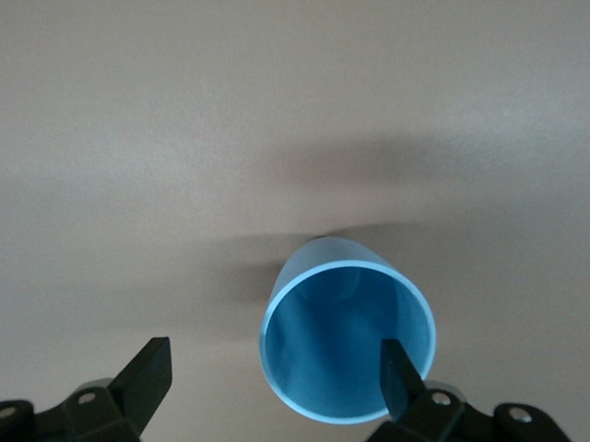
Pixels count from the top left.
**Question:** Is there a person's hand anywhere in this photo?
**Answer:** No, there is no hand in view.

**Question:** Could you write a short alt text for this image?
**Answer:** Blue cup on a plain grey surface near two black gripper fingers.

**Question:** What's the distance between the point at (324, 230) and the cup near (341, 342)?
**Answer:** 76 mm

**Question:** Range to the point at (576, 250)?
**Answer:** 257 mm

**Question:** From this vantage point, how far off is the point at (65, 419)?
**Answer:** 99 mm

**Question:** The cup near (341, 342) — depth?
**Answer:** 217 mm

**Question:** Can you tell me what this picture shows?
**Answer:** A blue cup stands on a plain greyish surface, with two black gripper fingers reaching in from the bottom of the view.

